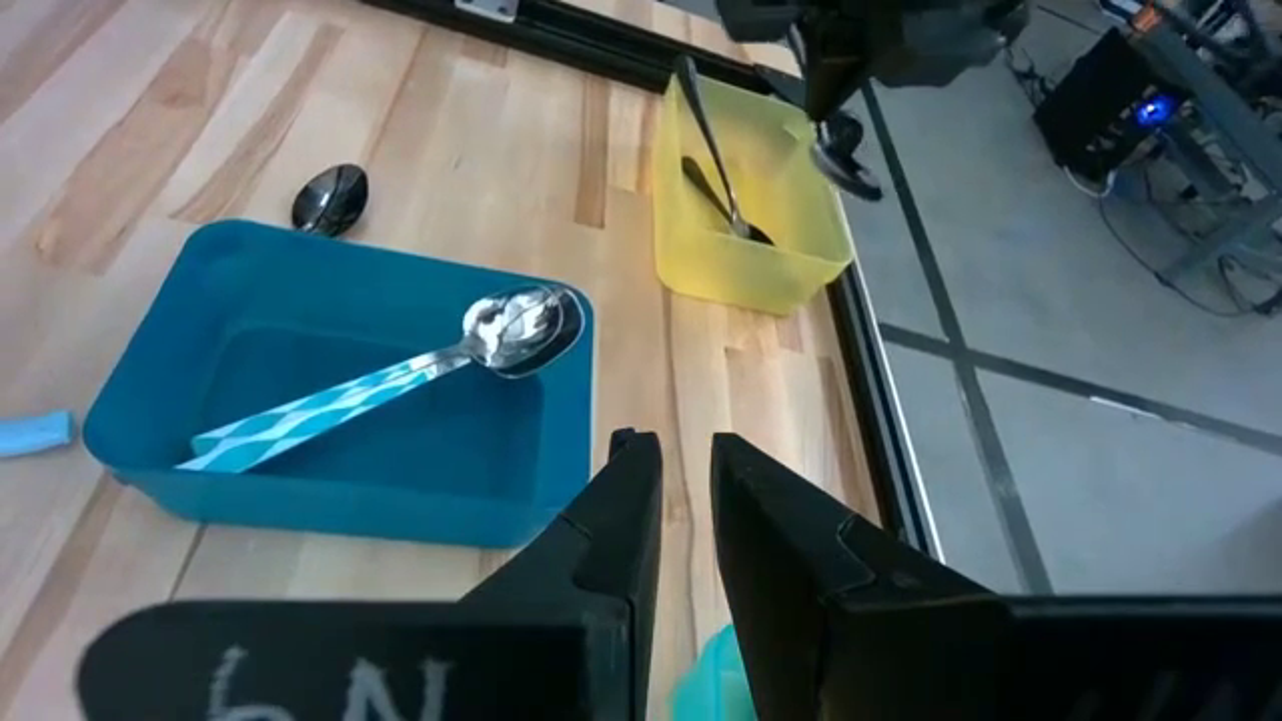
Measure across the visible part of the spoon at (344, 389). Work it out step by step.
True span ≈ 18.2 cm
Endpoints: (193, 440), (581, 311)
Span in pixels = √((581 - 193)² + (440 - 311)²) = 409 px
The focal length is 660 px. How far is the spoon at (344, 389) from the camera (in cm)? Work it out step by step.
Depth = focal length · true span / span in pixels = 660 · 18.2 / 409 = 29.4 cm
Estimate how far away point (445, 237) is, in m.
0.421
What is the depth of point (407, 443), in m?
0.330
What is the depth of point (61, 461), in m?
0.275
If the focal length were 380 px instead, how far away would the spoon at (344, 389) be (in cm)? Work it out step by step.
Depth = focal length · true span / span in pixels = 380 · 18.2 / 409 = 16.9 cm
